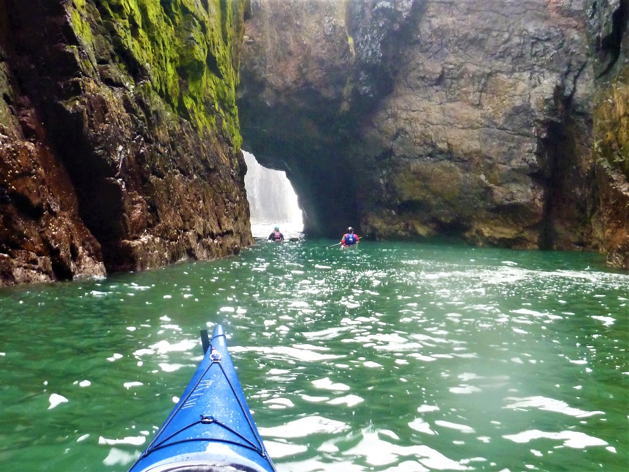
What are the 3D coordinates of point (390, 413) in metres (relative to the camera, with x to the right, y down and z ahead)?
(0.63, 1.45, 3.95)

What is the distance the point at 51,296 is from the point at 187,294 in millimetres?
2189

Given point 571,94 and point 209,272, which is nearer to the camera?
point 209,272

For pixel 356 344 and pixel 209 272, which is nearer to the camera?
pixel 356 344

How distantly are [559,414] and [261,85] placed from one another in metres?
24.8

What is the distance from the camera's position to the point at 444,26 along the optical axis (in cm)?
2499

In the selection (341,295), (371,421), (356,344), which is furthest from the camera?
(341,295)

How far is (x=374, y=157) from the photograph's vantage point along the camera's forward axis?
27.6 metres

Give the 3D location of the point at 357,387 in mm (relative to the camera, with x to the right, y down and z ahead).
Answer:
(399, 1408, 4483)

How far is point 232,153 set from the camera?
20.3 meters

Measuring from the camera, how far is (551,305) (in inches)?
323

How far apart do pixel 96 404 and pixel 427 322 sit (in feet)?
15.1

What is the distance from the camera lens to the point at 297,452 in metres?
3.29

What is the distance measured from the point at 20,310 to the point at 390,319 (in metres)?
5.32

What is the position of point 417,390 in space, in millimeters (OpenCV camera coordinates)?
(952, 1421, 4448)

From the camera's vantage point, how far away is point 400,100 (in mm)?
26303

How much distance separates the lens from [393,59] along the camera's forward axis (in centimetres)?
2626

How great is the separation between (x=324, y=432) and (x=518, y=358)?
2918 mm

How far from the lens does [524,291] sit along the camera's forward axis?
9.66 m

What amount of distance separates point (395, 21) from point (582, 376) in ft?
80.0

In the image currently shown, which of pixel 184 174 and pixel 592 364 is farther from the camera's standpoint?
pixel 184 174

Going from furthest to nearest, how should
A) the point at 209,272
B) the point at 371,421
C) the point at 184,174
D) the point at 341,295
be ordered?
the point at 184,174, the point at 209,272, the point at 341,295, the point at 371,421

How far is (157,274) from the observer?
11.0 meters
